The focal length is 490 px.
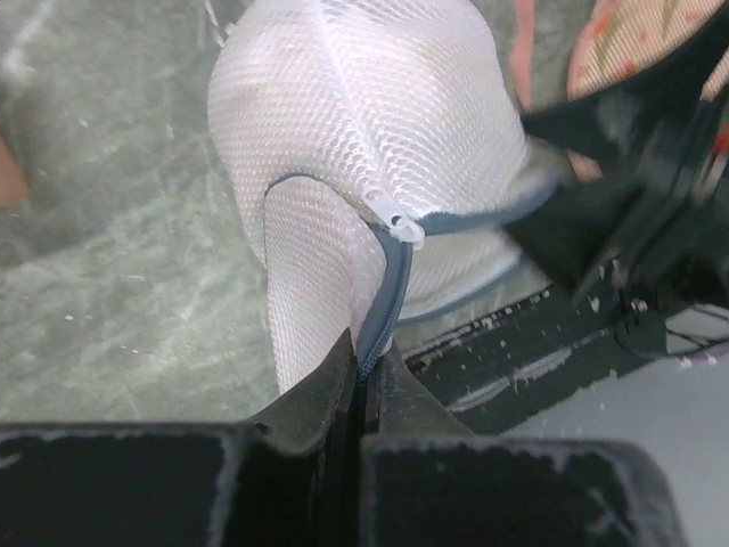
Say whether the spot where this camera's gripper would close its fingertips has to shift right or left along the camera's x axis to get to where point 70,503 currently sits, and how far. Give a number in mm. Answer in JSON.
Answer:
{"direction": "left", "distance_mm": 21}

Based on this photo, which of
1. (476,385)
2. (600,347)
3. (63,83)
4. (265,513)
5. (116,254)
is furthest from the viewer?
(600,347)

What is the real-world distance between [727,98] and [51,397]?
0.396 meters

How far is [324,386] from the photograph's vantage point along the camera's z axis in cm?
9.4

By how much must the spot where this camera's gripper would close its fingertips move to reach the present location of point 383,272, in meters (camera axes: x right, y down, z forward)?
(0.003, -0.019, -0.011)

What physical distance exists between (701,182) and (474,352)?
0.270m

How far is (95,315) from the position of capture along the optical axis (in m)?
0.325

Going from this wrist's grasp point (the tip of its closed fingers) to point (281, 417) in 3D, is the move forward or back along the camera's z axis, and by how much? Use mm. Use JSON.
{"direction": "back", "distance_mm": 70}

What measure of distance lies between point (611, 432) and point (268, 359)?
1.180 feet

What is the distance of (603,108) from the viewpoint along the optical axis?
0.231 meters

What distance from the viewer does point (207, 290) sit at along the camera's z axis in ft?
1.123

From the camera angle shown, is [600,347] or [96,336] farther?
[600,347]

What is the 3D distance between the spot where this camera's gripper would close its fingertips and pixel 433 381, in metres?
0.278

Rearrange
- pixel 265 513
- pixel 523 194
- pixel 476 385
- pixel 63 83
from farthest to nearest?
pixel 476 385 > pixel 63 83 > pixel 523 194 > pixel 265 513

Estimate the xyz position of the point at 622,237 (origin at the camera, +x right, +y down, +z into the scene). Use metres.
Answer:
(0.107, -0.015, 0.198)

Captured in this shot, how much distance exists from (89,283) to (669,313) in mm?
500

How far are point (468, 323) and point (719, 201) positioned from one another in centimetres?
25.1

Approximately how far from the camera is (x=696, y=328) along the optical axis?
0.490 m

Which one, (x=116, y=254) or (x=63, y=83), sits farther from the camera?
(x=116, y=254)

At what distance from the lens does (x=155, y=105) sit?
0.307 m

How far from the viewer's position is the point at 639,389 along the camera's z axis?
48.6cm

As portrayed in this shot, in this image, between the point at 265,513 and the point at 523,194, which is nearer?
the point at 265,513

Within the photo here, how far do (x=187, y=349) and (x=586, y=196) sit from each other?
0.902ft

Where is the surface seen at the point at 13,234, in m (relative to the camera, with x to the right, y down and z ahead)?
(-0.208, -0.023, 0.302)

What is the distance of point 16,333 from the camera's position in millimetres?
314

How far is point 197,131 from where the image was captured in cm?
31.8

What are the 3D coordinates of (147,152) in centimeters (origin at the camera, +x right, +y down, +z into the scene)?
(-13.4, -7.5, 31.2)
